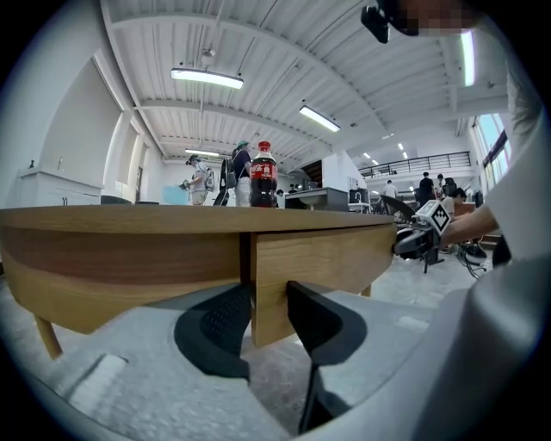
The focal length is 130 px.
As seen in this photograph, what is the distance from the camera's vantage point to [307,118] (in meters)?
2.82

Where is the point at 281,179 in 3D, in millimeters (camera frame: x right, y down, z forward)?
(364, -1738, 5513)

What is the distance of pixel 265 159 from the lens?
0.26 m

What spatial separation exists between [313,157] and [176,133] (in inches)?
193.93

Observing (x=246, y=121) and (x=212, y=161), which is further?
(x=212, y=161)

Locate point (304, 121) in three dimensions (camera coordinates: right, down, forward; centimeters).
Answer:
(85.6, -264.4, 298.4)

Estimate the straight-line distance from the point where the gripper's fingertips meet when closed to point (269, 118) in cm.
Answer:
390.0

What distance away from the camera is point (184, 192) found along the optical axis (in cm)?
193.1

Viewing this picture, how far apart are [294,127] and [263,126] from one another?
3.030 feet

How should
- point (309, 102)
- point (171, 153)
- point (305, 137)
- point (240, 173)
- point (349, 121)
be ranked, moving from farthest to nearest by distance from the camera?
point (171, 153)
point (305, 137)
point (349, 121)
point (309, 102)
point (240, 173)

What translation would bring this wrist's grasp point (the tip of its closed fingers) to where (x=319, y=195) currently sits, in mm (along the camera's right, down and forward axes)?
(536, -334, 1327)

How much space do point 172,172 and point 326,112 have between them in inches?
218.20

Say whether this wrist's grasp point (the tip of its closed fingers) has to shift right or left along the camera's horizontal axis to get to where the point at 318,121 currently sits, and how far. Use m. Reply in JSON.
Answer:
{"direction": "right", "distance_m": 1.019}

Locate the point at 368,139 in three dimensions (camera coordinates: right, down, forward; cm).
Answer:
(269.0, -225.0, 280.1)

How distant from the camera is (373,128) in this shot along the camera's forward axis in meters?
2.59

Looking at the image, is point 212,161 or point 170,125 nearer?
point 170,125

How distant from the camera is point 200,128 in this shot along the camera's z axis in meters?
3.02

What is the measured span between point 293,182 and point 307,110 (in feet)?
12.06

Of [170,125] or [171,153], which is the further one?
[171,153]

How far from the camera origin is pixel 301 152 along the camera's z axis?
4.86 metres

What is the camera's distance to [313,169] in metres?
5.54

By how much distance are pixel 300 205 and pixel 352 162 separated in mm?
5096

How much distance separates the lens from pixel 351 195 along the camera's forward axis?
3.61m

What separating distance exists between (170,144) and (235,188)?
13.859 feet

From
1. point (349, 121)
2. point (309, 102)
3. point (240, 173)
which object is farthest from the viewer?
point (349, 121)

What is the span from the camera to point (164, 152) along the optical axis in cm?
377.8
